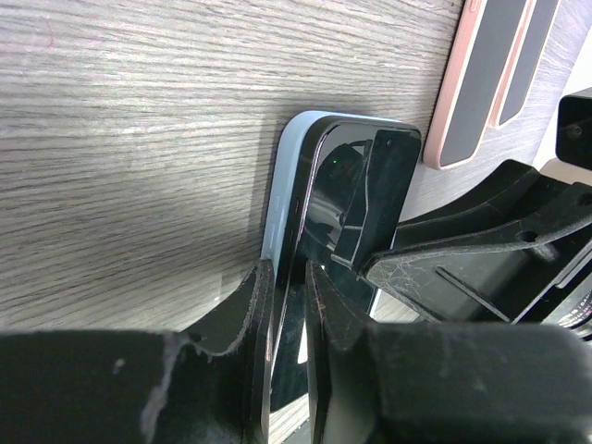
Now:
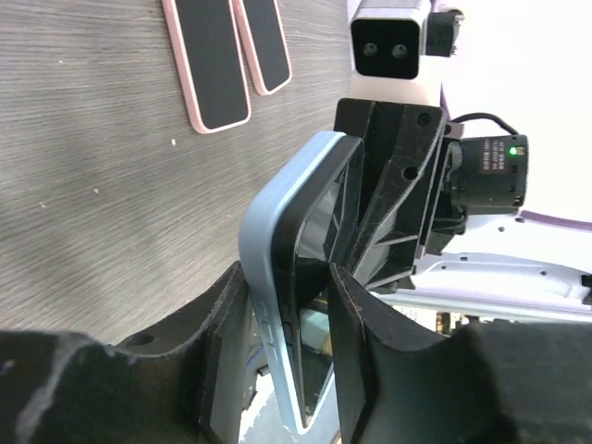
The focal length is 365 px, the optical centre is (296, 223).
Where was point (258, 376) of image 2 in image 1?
hidden
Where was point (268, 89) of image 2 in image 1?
[499, 123]
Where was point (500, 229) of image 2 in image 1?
out of view
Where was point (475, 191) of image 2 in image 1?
out of view
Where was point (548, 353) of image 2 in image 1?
on the gripper
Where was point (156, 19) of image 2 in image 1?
[452, 16]
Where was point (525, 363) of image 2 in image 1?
on the gripper
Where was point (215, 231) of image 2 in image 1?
hidden
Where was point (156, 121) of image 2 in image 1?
hidden
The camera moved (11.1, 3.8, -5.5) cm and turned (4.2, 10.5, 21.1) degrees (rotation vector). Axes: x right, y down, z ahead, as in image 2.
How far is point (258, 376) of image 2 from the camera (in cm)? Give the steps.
Match in image 1: hidden, so can't triangulate
Depth by eye: about 41.9 cm
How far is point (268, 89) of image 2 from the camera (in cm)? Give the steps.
Match in image 1: (499, 123)
Lens distortion: small
With the camera's turn undone = (499, 123) rotated by (-4.2, -10.5, -21.1) degrees = (378, 108)
Disparity in x = 378 - 268 = 110 px
Pixels from centre = 378 - 296 = 82 px
Depth = (focal length * move right - pixels from centre * move ahead) / disparity = (365 * 11.1 - 82 * (-5.5)) / 110 = (4051.5 - (-451)) / 110 = 4502.5 / 110 = 40.9 cm
